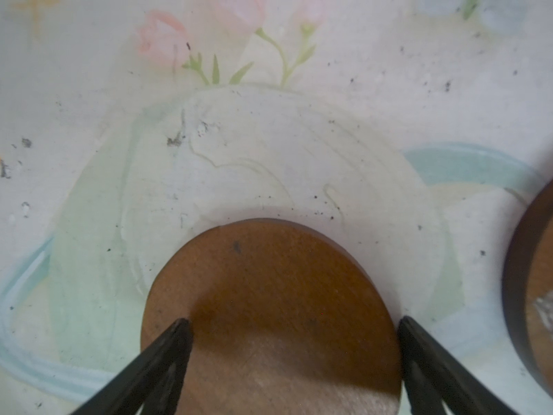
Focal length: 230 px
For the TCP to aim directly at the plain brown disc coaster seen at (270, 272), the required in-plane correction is 0.8 cm to the left and 2.6 cm up.
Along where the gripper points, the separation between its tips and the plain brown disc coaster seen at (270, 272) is 0.6 cm.
